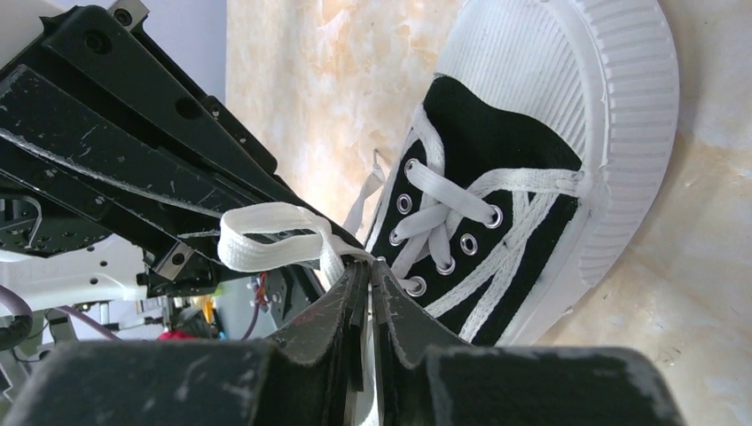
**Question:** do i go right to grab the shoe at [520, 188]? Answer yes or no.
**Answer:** yes

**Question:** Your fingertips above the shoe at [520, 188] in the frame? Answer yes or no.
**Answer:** No.

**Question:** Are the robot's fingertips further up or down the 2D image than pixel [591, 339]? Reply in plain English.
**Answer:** In the 2D image, the robot's fingertips appear further up.

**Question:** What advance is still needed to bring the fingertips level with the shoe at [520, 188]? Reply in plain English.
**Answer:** Looking down the gripper's axis, the fingertips are behind the shoe at [520, 188] by 0.8 centimeters.

